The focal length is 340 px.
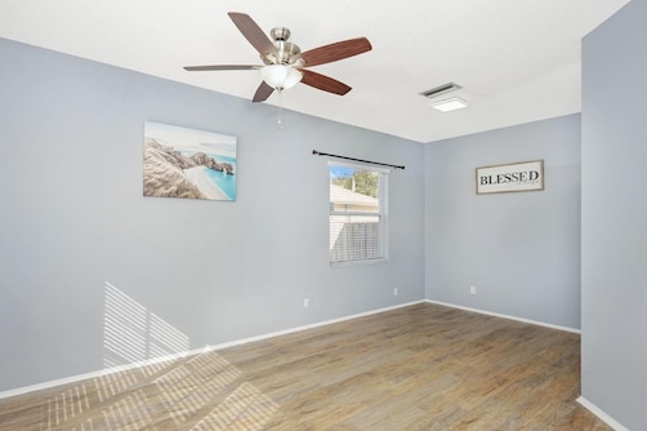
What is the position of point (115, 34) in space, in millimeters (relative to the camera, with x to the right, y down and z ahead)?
(-1555, -1348, 2511)

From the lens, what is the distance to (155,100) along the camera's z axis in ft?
10.6

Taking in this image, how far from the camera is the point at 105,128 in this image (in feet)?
9.69

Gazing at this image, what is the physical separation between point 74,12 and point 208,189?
1727mm

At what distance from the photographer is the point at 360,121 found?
478 cm

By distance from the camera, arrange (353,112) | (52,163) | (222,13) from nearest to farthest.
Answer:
(222,13) < (52,163) < (353,112)

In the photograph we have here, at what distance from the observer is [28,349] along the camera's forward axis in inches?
102

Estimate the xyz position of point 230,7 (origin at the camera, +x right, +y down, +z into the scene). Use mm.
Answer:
(-606, -1339, 2194)

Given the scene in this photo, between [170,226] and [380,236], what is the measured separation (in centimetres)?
314

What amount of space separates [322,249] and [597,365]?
288 cm

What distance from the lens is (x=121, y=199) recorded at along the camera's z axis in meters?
3.02

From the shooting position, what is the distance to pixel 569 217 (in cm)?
443

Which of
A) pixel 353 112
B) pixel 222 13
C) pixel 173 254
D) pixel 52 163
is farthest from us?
pixel 353 112

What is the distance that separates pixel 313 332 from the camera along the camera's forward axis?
4198 millimetres

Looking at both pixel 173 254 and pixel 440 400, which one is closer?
pixel 440 400

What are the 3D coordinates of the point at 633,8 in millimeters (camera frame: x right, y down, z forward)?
(1920, -1286, 2202)

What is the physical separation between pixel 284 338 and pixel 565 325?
3510 mm

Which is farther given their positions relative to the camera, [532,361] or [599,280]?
[532,361]

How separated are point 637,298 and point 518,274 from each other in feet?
9.27

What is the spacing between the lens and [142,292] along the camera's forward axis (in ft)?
10.2

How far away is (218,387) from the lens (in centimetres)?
276

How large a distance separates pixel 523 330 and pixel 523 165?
86.0 inches

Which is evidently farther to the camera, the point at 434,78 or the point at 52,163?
the point at 434,78
